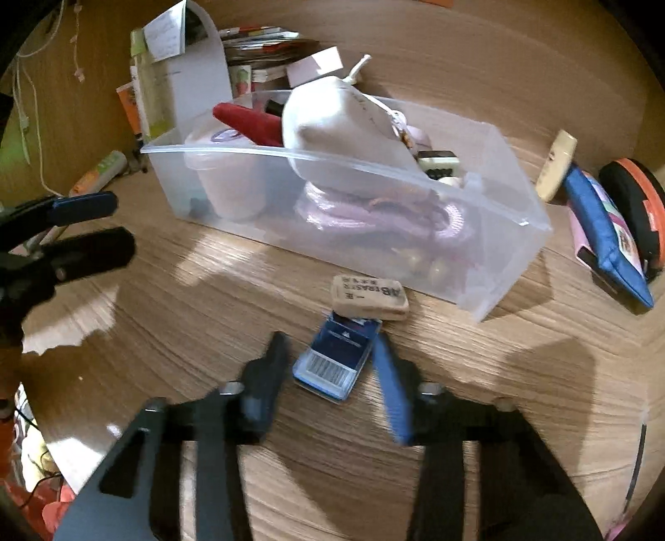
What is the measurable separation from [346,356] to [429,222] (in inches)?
2.88

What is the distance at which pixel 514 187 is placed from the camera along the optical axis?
0.113 metres

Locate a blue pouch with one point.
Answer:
[603,233]

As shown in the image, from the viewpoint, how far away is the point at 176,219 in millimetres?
198

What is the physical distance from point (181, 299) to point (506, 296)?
221 millimetres

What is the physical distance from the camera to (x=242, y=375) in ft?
0.277

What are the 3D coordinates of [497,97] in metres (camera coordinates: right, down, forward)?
(0.215, -0.229, 0.214)

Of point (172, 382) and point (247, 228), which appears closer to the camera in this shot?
point (172, 382)

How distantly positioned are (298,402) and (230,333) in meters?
0.054

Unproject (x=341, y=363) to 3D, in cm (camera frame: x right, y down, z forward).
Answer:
(0.6, 4.1, 11.7)

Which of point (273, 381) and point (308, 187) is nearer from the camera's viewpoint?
point (273, 381)

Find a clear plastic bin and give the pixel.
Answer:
(515, 266)

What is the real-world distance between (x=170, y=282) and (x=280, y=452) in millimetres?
130

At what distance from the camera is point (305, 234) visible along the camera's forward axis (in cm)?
15.1

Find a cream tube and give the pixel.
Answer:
(557, 167)

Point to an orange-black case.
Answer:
(636, 200)

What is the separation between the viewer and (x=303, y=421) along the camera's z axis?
10.6cm

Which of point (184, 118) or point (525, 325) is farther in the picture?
point (184, 118)

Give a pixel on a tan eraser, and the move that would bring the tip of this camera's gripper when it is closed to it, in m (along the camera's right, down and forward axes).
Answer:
(370, 296), offset (0.021, -0.027, 0.002)

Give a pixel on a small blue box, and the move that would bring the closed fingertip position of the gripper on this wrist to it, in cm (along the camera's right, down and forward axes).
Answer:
(337,358), offset (0.3, 0.2, -1.0)

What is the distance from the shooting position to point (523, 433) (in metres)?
0.049

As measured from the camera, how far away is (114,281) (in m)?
0.154

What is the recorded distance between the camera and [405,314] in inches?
5.17
